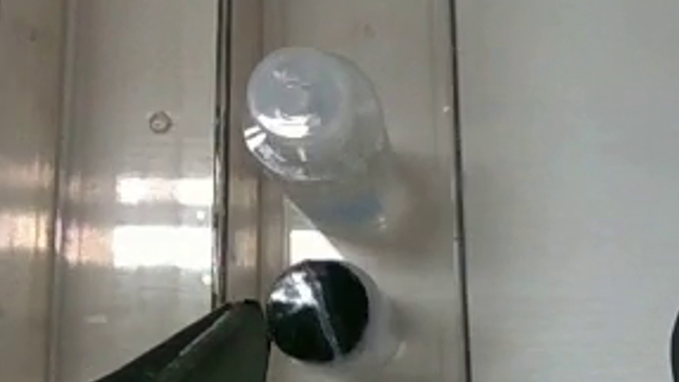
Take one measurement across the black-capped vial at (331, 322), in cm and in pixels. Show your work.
Real size ~ 3.0 cm
Edges: (320, 259), (339, 366)
Size in pixels = sqrt((339 - 320)**2 + (366 - 259)**2) = 109 px
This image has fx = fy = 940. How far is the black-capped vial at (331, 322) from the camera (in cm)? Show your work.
Distance from the camera = focal length * real size / size in pixels = 940 * 3.0 / 109 = 25.9 cm
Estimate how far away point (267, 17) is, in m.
0.38
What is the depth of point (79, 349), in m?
0.35
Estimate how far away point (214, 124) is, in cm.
34.0
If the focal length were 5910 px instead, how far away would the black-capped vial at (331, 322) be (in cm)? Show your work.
Distance from the camera = focal length * real size / size in pixels = 5910 * 3.0 / 109 = 162.7 cm
